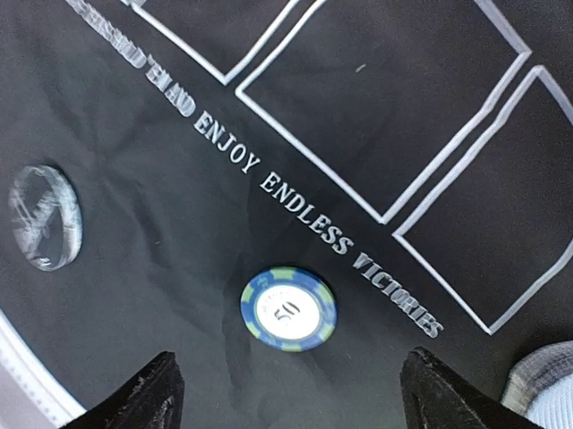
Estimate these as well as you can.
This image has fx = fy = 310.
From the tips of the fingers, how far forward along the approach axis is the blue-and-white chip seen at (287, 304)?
1.2 inches

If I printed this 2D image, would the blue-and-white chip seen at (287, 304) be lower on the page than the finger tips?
no

